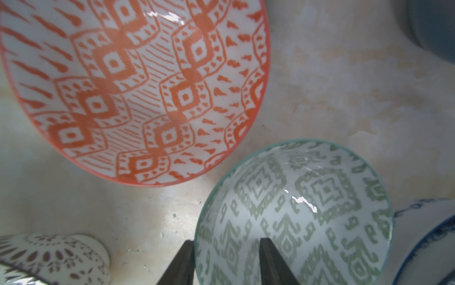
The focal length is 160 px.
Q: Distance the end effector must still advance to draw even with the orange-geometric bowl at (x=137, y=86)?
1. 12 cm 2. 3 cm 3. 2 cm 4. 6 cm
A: 4
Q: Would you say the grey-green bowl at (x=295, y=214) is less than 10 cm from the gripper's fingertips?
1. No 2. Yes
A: 2
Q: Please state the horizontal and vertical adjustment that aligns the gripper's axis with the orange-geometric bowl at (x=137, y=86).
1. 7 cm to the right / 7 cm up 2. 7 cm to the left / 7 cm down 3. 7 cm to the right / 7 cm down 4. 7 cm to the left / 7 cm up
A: 4
